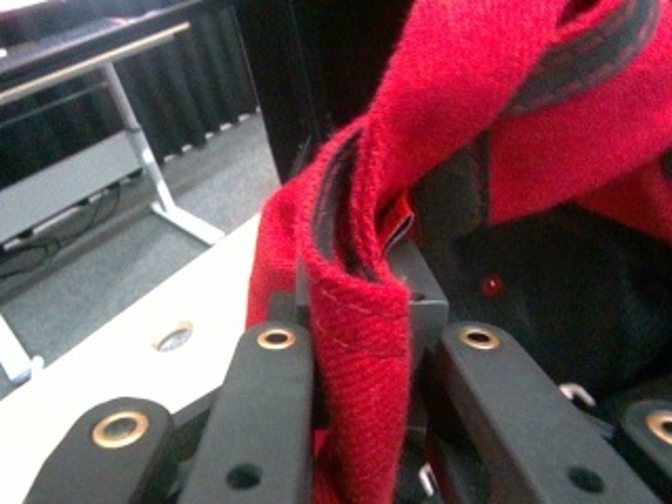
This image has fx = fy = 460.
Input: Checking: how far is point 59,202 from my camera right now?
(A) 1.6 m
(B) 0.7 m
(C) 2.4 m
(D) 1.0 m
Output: (A)
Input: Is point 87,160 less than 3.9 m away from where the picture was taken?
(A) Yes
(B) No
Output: (A)
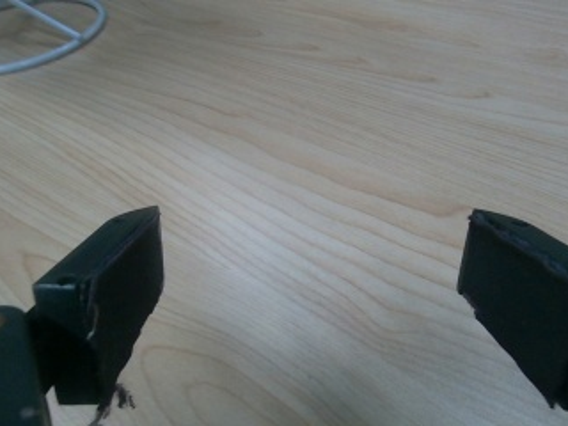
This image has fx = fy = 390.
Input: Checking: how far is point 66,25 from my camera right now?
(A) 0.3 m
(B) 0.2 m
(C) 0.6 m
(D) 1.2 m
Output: (A)
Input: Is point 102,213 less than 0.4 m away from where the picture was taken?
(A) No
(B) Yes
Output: (B)
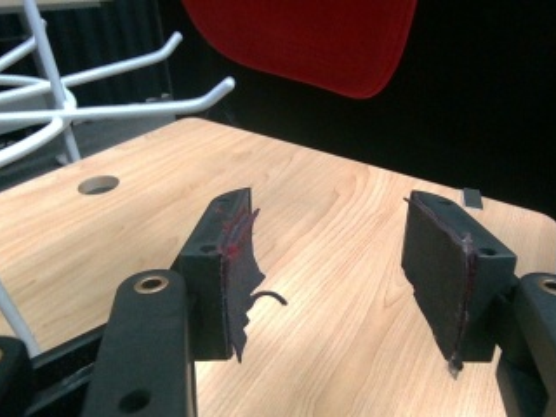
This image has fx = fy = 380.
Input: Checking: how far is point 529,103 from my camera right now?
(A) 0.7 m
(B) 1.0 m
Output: (B)
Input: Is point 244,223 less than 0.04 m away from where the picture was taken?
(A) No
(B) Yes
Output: (A)
